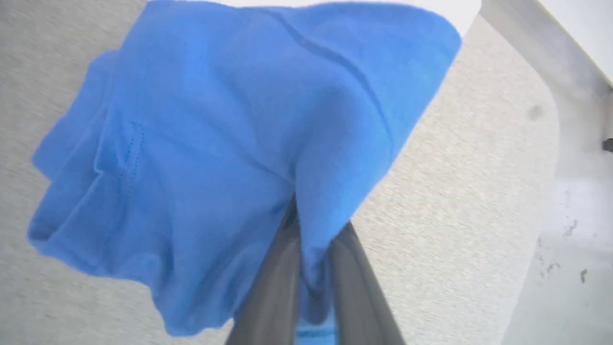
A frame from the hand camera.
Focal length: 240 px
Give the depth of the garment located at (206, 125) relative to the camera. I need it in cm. 11.6
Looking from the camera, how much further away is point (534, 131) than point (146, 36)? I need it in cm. 16.7
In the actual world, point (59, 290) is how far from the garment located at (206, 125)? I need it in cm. 15.2
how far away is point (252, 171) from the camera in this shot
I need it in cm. 11.8
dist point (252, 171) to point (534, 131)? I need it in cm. 34.9
